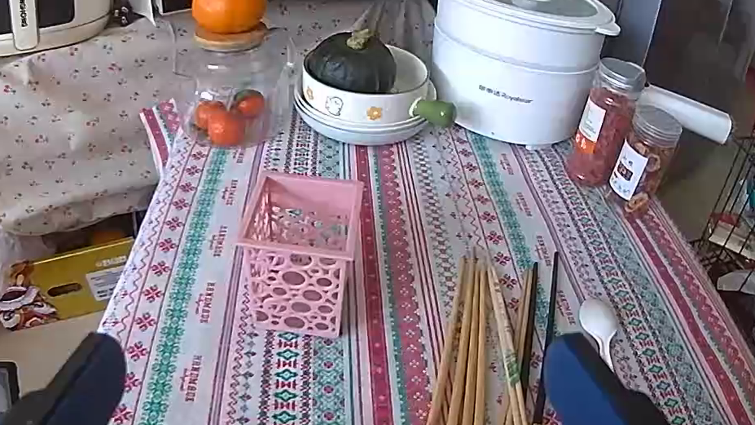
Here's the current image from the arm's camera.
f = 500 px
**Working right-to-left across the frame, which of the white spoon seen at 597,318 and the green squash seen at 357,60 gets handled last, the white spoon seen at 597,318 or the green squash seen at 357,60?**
the green squash

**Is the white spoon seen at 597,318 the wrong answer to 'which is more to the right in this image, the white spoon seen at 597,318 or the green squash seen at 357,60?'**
no

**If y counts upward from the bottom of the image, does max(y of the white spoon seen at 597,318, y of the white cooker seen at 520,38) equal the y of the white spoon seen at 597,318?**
no

